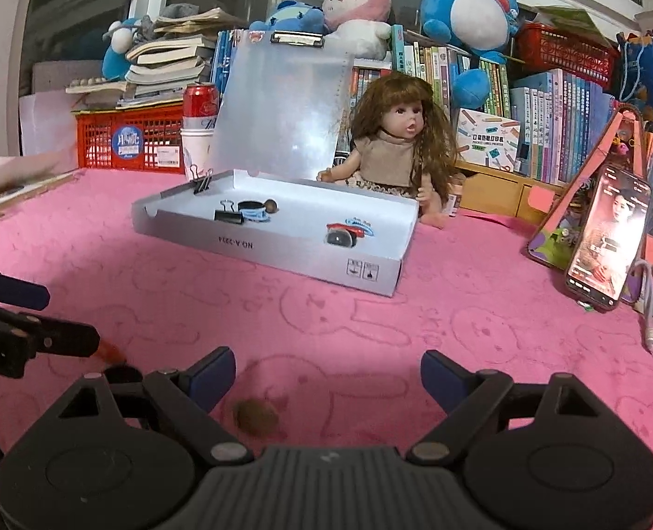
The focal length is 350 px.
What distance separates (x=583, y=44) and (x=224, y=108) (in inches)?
28.30

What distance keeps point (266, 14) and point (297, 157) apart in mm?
523

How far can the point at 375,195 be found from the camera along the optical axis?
0.485 meters

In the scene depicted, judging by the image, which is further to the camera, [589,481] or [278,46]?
[278,46]

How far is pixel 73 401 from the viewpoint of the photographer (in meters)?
0.064

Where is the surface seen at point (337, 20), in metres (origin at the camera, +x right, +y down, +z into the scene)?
(0.021, -0.514, 0.595)

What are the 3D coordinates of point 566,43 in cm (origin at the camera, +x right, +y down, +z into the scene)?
(46.1, -43.3, 44.3)

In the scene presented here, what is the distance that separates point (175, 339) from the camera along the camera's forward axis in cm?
21.1

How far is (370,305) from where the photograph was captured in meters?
0.279

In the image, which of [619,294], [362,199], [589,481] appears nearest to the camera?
[589,481]

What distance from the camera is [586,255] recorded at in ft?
1.028

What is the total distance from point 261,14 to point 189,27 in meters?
0.304

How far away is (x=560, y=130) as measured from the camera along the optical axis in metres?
0.507

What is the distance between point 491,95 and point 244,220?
0.512m

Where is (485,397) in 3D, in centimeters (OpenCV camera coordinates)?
(3.9, 3.2, 7.4)

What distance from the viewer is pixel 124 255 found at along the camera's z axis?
1.010 feet

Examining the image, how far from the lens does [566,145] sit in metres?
0.520

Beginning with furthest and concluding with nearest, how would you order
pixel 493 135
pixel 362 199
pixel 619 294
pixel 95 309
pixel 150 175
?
pixel 150 175
pixel 493 135
pixel 362 199
pixel 619 294
pixel 95 309

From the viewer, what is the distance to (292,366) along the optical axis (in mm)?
206

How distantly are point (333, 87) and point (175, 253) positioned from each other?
414mm

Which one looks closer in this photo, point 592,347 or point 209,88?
point 592,347

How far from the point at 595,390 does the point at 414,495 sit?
250 millimetres

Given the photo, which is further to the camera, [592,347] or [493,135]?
[493,135]
